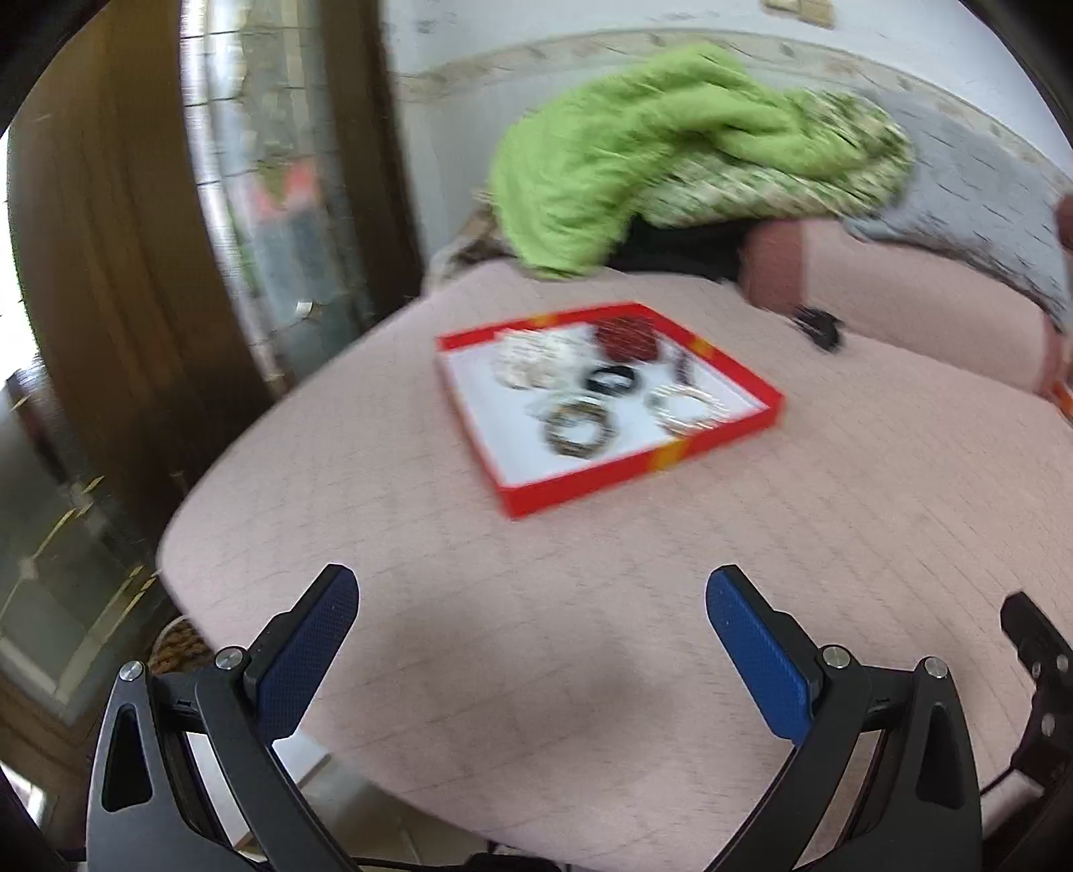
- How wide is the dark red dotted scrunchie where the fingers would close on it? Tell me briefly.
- Maybe 0.063 meters.
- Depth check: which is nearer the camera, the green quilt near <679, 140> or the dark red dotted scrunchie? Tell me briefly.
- The dark red dotted scrunchie is nearer.
